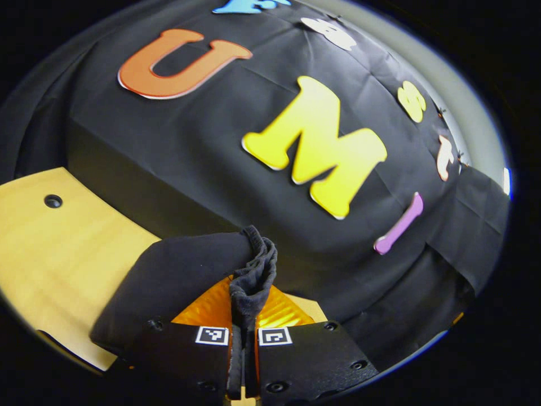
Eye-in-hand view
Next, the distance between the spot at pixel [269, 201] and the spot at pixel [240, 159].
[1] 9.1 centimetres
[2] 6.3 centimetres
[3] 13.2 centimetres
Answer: 3
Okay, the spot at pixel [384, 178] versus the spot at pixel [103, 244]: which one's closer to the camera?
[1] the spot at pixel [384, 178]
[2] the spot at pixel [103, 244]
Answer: 2
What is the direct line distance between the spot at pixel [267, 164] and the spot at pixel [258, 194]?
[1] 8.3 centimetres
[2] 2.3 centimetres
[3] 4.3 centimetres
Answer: 1
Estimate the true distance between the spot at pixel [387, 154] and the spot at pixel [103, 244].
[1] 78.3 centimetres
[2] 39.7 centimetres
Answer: 1
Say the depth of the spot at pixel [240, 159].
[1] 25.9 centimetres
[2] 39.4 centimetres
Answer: 2
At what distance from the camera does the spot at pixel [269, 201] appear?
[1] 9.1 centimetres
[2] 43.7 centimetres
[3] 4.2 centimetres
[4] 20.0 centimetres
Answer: 2
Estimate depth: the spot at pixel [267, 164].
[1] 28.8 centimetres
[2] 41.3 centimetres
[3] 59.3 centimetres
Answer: 2
